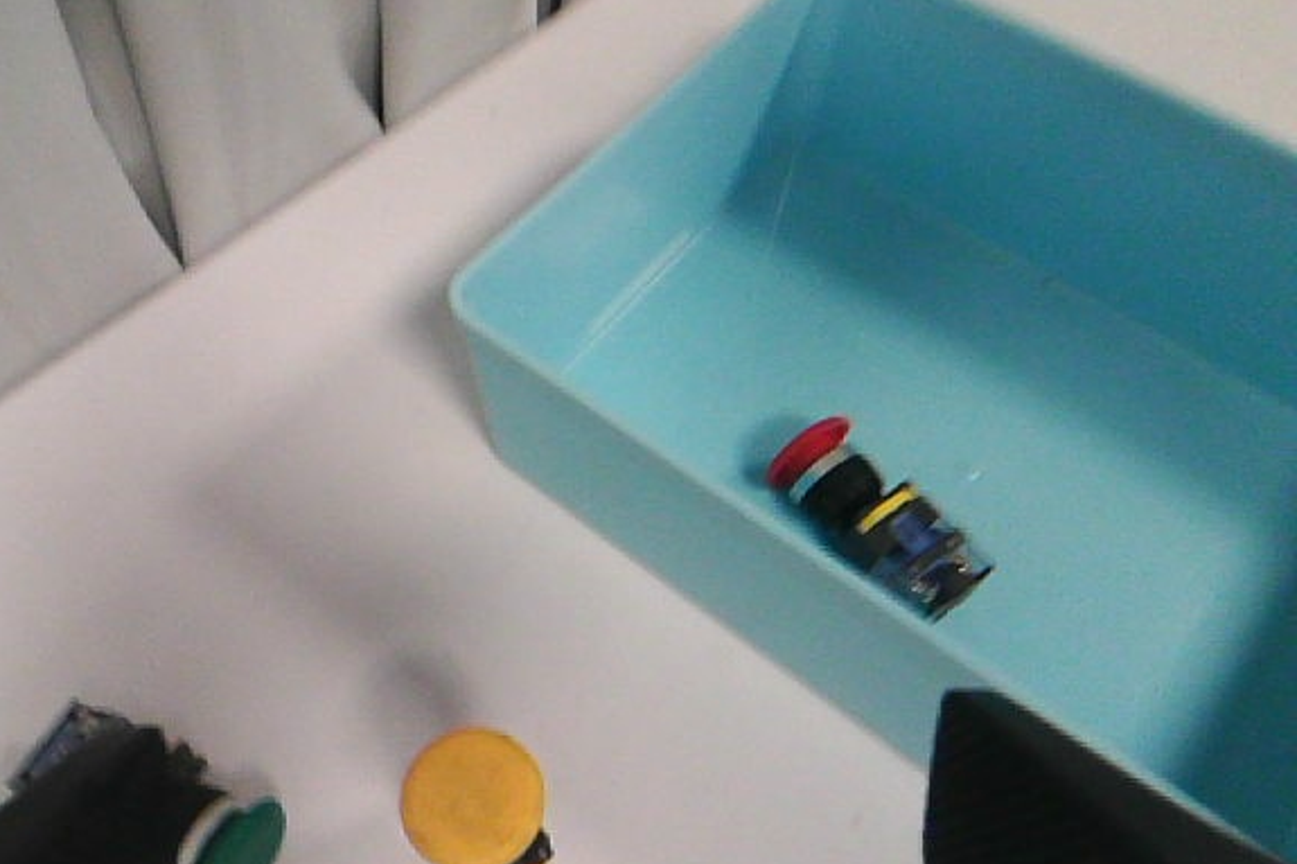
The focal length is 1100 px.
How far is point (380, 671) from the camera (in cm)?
39.6
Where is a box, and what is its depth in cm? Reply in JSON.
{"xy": [903, 215], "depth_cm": 49.9}
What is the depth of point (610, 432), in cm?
33.6
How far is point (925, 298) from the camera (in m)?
0.477
